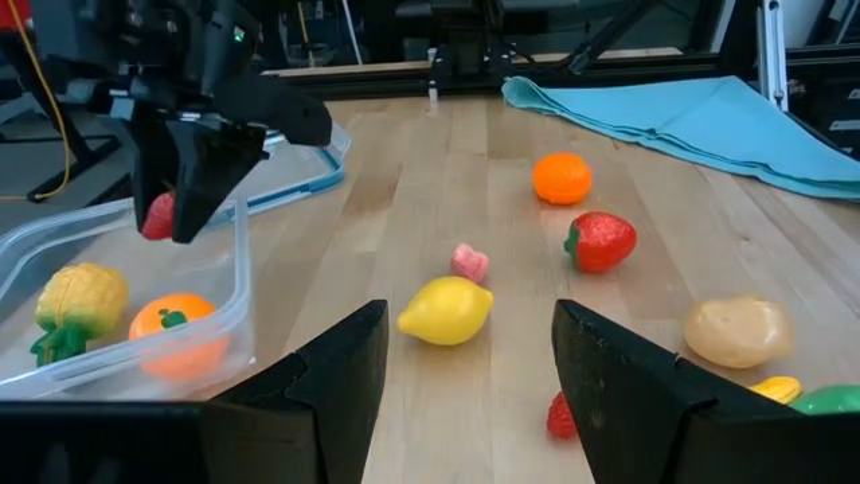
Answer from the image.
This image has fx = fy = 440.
Q: If the image were rotated by 180 degrees, would the strawberry at pixel (601, 241) lie to the left or right of the yellow fruit at pixel (444, 317)?
A: left
Q: Which side of the frame, left or right, holds the strawberry at pixel (601, 241)?
A: right
Q: Compared with the strawberry at pixel (601, 241), does the yellow fruit at pixel (444, 317) have more room between it and the photo's bottom edge?
A: no
Q: Is `depth(the orange fruit at pixel (559, 172)) - depth(the yellow fruit at pixel (444, 317))` negative or positive?
A: positive
